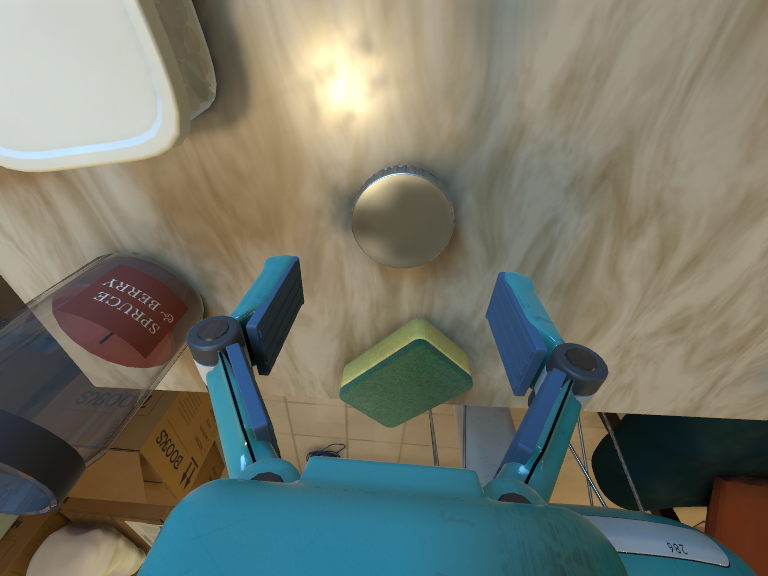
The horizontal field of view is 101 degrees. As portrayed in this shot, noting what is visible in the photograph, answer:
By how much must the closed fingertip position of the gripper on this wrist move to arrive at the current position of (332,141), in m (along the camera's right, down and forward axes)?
(-0.034, -0.084, 0.041)

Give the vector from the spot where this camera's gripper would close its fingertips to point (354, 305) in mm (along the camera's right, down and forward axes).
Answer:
(-28, 11, 109)

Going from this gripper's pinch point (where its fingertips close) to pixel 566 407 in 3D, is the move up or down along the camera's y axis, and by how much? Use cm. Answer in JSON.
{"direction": "down", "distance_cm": 3.0}

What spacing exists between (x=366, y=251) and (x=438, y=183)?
5.9 centimetres

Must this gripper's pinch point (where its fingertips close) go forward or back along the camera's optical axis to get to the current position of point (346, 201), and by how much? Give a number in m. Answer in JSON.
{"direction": "forward", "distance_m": 0.061}

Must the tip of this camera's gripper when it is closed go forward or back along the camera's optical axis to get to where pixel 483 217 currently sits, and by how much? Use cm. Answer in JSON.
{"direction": "forward", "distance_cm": 6.2}

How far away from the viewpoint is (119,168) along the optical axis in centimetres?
19.3

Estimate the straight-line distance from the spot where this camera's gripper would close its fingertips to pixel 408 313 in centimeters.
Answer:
11.3

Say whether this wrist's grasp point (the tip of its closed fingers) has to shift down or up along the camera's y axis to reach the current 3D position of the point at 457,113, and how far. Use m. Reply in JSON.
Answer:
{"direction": "up", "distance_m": 0.093}

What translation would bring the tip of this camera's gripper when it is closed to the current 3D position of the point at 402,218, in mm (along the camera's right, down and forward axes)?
(6, -43, 49)

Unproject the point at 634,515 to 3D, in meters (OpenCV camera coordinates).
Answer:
(0.332, 0.301, 0.422)

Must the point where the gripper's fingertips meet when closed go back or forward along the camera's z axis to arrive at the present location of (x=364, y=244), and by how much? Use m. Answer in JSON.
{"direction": "forward", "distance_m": 0.061}

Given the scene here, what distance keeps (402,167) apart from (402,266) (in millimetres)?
60

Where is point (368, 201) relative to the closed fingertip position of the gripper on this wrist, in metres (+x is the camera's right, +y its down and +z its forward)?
(-0.014, -0.051, 0.044)

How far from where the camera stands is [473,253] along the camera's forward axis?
0.700 ft

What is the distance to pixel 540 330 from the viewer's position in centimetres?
10.4

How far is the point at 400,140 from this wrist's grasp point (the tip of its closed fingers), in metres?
0.092

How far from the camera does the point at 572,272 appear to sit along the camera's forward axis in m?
0.217

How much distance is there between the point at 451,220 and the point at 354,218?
5.7cm

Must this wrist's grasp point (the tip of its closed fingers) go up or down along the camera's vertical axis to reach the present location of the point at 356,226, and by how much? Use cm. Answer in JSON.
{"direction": "up", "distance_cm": 3.9}
